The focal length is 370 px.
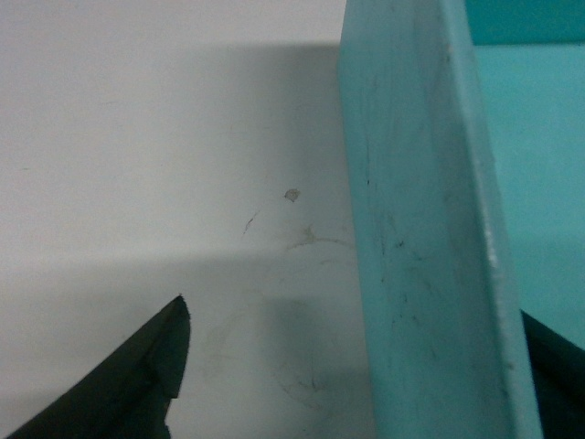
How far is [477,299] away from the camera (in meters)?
0.056

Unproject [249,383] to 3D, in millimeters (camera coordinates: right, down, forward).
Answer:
(-18, 53, 126)

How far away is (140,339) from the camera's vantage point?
0.079 meters

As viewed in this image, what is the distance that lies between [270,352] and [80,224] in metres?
0.083

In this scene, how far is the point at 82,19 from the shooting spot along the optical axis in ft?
0.501

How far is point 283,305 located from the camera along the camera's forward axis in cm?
13.3

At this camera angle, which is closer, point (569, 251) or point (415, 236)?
point (415, 236)

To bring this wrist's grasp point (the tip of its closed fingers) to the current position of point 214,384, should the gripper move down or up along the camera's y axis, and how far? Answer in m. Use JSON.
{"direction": "down", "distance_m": 0.030}

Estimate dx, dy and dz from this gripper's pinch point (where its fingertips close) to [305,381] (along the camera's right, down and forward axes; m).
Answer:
(-0.007, 0.031, 0.029)

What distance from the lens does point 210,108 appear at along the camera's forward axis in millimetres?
147

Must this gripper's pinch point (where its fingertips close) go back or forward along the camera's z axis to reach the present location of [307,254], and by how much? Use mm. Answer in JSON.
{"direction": "forward", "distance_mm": 37}

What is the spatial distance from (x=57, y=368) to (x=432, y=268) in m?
0.128

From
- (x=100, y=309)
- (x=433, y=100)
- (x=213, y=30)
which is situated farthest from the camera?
(x=213, y=30)

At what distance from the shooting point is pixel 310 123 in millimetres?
150

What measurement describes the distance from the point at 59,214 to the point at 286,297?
3.50 inches

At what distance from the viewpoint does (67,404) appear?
0.063 m

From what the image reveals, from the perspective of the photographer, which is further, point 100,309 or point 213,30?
point 213,30

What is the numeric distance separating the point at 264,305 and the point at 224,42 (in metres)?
0.110

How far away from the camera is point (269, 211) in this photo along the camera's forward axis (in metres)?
0.139

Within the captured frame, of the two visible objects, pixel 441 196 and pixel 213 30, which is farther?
pixel 213 30

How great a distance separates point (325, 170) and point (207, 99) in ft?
0.181

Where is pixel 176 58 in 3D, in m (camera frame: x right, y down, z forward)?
(-0.051, -0.070, 0.151)

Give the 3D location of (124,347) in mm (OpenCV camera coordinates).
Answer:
(-37, 25, 77)

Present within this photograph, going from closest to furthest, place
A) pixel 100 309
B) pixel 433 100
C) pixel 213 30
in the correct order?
pixel 433 100 → pixel 100 309 → pixel 213 30

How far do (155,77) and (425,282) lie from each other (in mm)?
133

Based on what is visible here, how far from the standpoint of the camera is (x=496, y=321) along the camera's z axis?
52mm

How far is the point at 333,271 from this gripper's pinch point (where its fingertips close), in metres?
0.037
